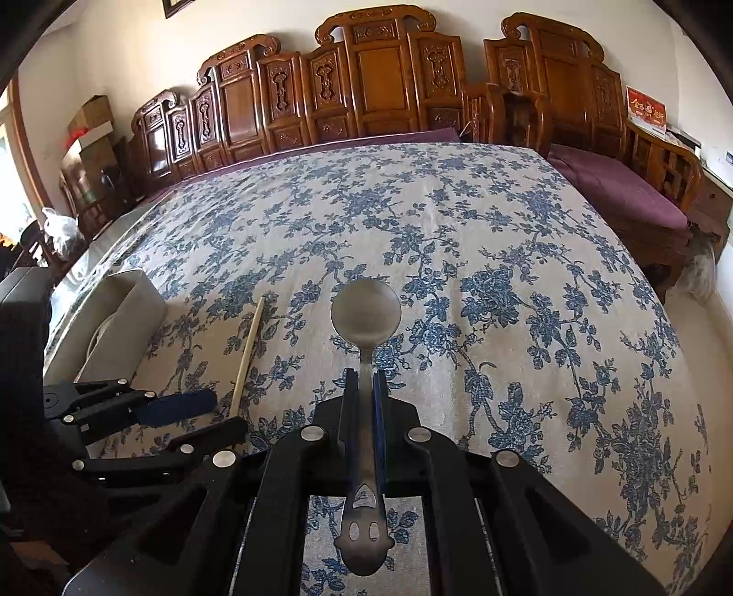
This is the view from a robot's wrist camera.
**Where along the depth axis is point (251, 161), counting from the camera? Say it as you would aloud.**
One thousand one hundred twenty-five millimetres

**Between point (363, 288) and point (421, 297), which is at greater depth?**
Point (421, 297)

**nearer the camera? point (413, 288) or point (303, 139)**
Point (413, 288)

